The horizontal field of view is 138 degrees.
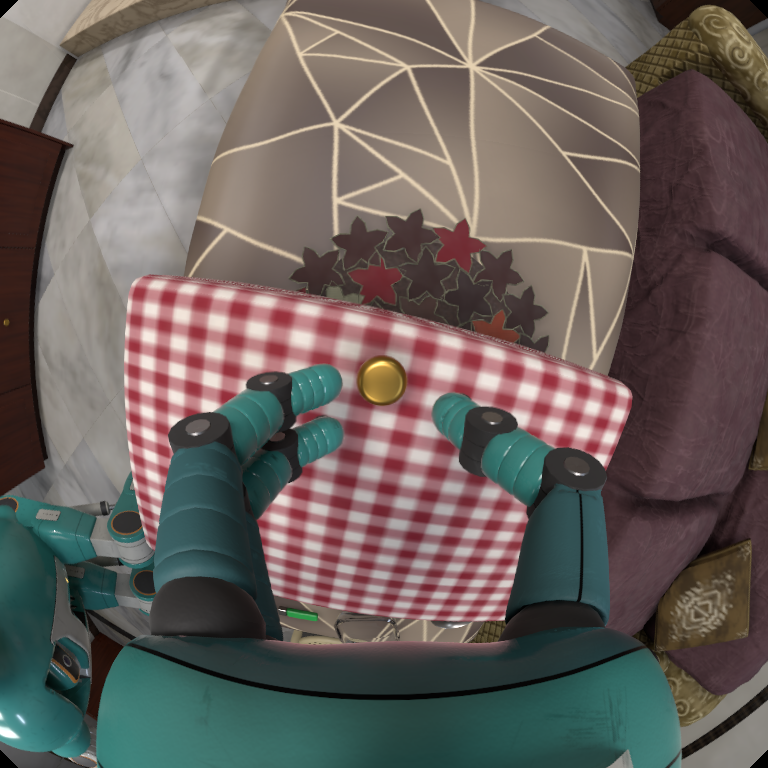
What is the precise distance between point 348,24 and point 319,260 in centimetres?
39.3

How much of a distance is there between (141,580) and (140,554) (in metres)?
0.165

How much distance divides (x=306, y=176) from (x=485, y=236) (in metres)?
0.224

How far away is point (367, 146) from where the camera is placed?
0.307 metres

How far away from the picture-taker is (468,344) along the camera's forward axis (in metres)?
0.168

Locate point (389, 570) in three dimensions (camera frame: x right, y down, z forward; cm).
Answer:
(0.4, 13.4, 20.2)

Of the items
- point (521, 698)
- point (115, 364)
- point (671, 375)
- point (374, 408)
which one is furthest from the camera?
point (115, 364)

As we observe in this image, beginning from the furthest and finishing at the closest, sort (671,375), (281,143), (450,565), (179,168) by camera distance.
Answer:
(179,168) → (671,375) → (281,143) → (450,565)

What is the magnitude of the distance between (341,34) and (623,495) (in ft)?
3.095

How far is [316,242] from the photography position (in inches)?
13.27

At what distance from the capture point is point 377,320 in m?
0.165

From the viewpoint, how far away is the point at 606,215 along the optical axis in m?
0.318

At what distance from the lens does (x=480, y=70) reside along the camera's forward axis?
27.1cm

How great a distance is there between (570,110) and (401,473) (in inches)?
20.49

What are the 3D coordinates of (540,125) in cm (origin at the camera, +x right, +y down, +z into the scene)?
(20.9, -34.5, 29.1)

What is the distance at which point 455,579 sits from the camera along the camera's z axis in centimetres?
20.6

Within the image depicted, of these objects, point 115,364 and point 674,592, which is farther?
point 115,364

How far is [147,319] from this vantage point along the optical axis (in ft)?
0.520

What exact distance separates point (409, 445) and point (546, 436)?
8.5 cm

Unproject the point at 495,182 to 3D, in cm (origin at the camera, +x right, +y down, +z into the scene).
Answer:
(13.5, -24.3, 31.7)

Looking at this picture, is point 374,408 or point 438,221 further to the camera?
point 438,221

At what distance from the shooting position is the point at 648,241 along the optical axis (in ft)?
1.542

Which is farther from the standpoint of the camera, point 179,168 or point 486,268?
point 179,168
